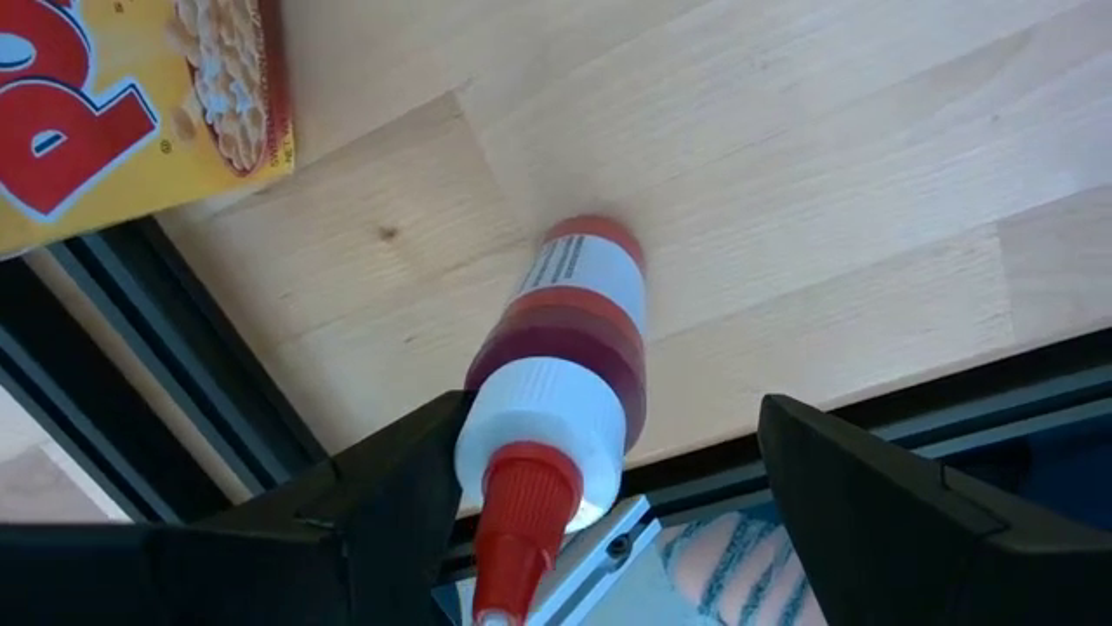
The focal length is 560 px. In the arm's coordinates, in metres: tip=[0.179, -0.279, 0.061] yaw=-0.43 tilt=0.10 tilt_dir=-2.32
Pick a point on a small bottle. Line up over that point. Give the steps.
Small bottle: pixel (553, 425)
Spot straight below the gripper: (601, 279)
Gap right in the picture: about -0.010 m
Gap up in the picture: about 0.017 m (measured in the arm's xy plane; from this camera angle, the point appears below the landing spot)
Picture right, in the arm's axes = (cos(yaw), sin(yaw)) = (cos(-0.43), sin(-0.43)) = (0.909, -0.417)
Picture up, in the arm's axes = (-sin(yaw), cos(yaw)) = (0.417, 0.909)
Move = gap right * picture right + gap up * picture up = -0.010 * (0.909, -0.417) + 0.017 * (0.417, 0.909) = (-0.002, 0.020) m
Goal = tip + move = (0.179, -0.279) + (-0.002, 0.020) = (0.177, -0.259) m
Length of the move = sqrt((-0.002)^2 + 0.020^2) = 0.02010 m
Lined up already (within 0.02 m)? 0.02010 >= 0.02, so no
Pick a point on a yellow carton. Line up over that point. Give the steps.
Yellow carton: pixel (145, 94)
Spot straight below the gripper: (601, 279)
Gap right in the picture: about -0.093 m
Gap up in the picture: about 0.059 m
Picture right, in the arm's axes = (cos(yaw), sin(yaw)) = (cos(-0.43), sin(-0.43)) = (0.909, -0.417)
Picture up, in the arm's axes = (-sin(yaw), cos(yaw)) = (0.417, 0.909)
Move = gap right * picture right + gap up * picture up = -0.093 * (0.909, -0.417) + 0.059 * (0.417, 0.909) = (-0.060, 0.092) m
Goal = tip + move = (0.179, -0.279) + (-0.060, 0.092) = (0.119, -0.187) m
Length of the move = sqrt((-0.060)^2 + 0.092^2) = 0.110 m
Lined up already (within 0.02 m)? 0.110 >= 0.02, so no
